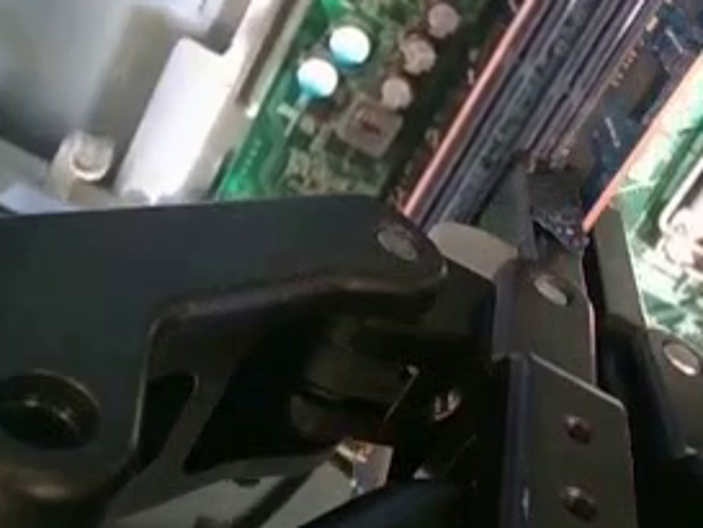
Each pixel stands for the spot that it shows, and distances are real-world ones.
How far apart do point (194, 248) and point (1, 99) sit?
0.571 ft

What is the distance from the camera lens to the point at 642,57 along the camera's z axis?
15.8cm

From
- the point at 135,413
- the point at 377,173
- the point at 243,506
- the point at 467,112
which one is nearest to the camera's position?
the point at 135,413

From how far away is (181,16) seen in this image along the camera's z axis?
0.240 m

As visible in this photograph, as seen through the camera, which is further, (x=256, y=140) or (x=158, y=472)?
(x=256, y=140)

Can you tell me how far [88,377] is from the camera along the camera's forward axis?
0.250 ft

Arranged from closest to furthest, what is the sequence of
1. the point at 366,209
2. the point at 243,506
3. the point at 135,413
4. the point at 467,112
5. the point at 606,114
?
the point at 135,413, the point at 366,209, the point at 606,114, the point at 467,112, the point at 243,506

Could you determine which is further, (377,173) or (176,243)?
(377,173)

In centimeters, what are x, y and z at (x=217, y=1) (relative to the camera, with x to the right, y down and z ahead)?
(-2.9, -5.9, 23.7)

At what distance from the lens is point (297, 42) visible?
0.224 meters

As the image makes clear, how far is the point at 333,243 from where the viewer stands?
107mm

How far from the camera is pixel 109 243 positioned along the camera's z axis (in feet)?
0.300

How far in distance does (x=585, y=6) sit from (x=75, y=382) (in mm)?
148

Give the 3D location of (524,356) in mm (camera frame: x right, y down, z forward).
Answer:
(18, 10, 104)

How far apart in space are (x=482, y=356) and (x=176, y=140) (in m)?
0.147

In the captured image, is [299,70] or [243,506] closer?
[299,70]

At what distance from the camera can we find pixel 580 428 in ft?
0.306

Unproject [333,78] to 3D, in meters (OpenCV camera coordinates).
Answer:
(-0.003, -0.039, 0.218)

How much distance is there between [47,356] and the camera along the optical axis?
0.076 m

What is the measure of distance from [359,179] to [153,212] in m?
0.140

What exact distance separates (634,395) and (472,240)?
30 mm

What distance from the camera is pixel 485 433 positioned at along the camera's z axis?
9.4 cm

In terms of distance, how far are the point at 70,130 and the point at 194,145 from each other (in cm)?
3.3
